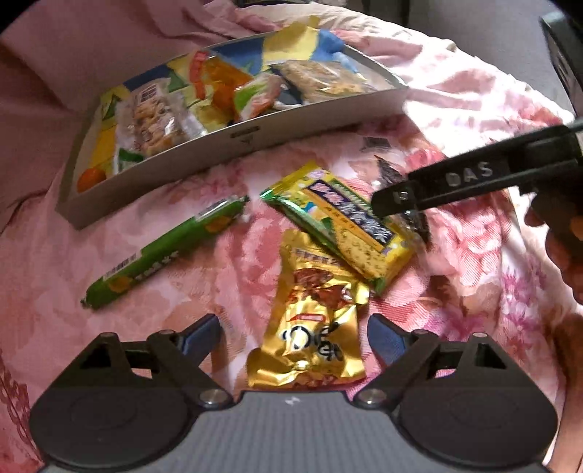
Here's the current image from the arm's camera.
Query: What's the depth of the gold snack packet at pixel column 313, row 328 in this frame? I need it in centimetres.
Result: About 13.8 cm.
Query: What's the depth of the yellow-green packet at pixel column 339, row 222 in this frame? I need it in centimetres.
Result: About 17.6 cm.
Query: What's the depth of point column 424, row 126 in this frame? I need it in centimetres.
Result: About 25.5 cm.
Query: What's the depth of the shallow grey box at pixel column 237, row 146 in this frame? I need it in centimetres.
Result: About 20.5 cm.
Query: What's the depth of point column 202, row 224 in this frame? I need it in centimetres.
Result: About 17.3 cm.
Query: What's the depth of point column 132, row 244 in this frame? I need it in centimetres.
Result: About 18.0 cm.
